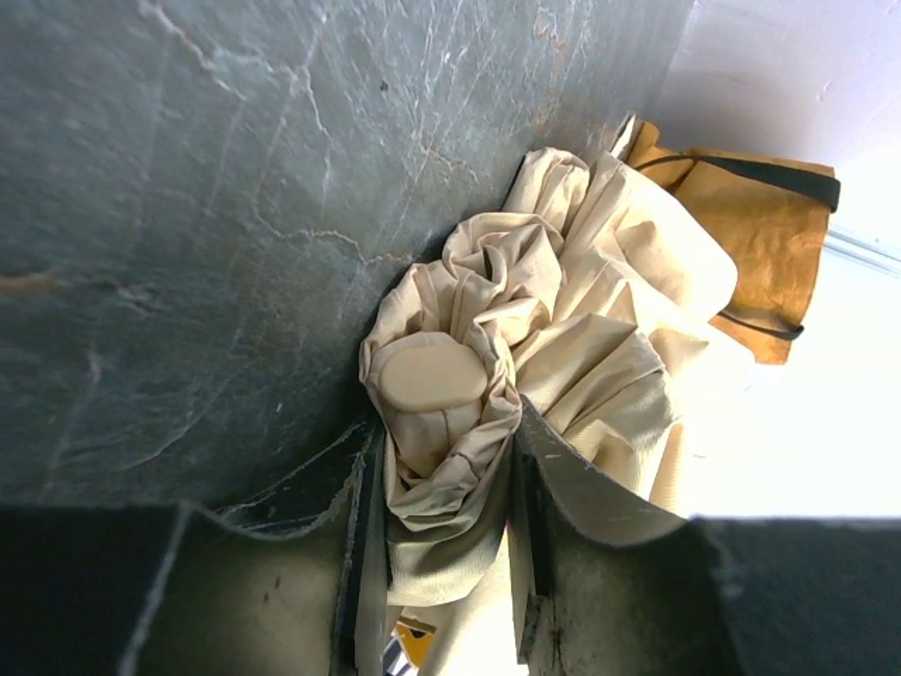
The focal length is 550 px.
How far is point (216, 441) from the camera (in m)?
0.08
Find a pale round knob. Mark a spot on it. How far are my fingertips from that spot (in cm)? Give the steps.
Where the fingertips would meet: pixel (451, 412), depth: about 14.9 cm
Pale round knob: pixel (427, 379), depth: about 11.5 cm
Ahead = object depth - fingertip depth = 11.5 - 14.9 = -3.4 cm
Right of the fingertips: about -0.5 cm
Down from the fingertips: about -1.1 cm
Straight-line distance = sqrt(ahead^2 + right^2 + down^2) = sqrt((-3.4)^2 + (-0.5)^2 + (-1.1)^2) = 3.6 cm
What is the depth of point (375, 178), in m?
0.09
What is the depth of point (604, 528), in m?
0.07
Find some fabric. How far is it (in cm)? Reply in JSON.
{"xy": [583, 292], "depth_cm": 16.4}
